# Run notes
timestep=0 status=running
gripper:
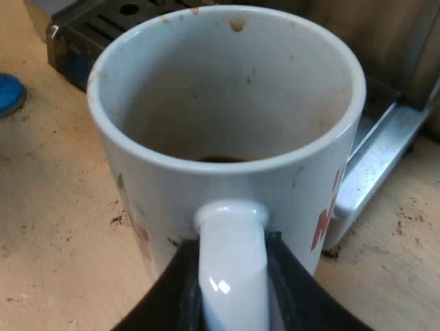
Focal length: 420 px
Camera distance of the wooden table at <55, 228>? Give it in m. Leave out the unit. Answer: 0.341
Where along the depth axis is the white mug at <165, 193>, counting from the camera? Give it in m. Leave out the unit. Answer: 0.109
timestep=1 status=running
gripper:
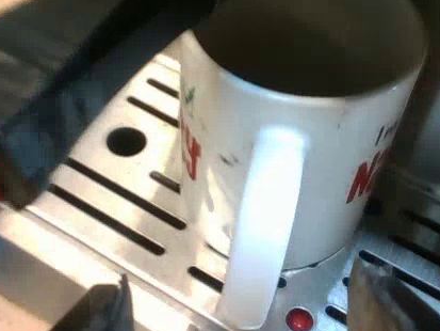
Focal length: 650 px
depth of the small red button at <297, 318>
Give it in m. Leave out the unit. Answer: 0.247
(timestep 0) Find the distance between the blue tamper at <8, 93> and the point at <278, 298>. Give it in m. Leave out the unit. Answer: 0.398
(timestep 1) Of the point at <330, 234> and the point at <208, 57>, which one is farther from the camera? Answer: point at <330, 234>
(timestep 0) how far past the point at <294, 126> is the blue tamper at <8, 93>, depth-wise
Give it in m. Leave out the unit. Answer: 0.236
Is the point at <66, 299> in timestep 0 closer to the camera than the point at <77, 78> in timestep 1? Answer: no
